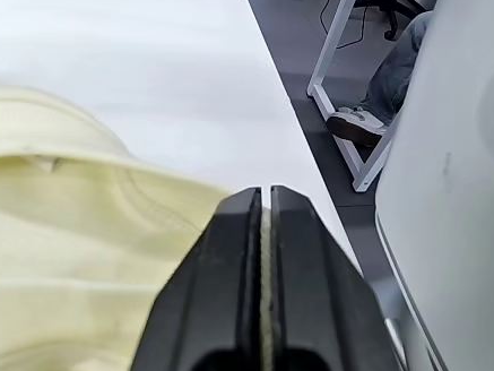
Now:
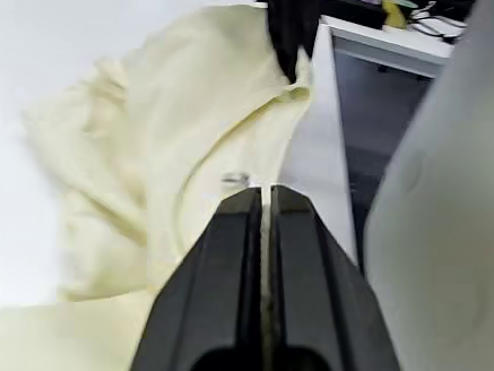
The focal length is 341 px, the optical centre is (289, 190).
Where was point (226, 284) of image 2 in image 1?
on the gripper
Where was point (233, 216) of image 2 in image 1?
on the gripper
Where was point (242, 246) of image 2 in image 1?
on the gripper
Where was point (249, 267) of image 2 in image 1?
on the gripper
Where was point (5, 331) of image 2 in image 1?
out of view
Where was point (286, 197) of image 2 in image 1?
on the gripper
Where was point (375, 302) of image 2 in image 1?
on the gripper
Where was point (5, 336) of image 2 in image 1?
out of view
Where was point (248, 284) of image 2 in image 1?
on the gripper
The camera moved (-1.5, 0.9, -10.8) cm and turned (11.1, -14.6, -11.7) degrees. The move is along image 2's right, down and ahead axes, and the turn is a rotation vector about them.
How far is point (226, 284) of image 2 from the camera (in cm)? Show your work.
In image 1: it moves with the camera, so can't triangulate
Estimated depth ≈ 6.3 cm
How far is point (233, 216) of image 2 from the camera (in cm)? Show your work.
In image 1: it moves with the camera, so can't triangulate
Estimated depth ≈ 7.7 cm
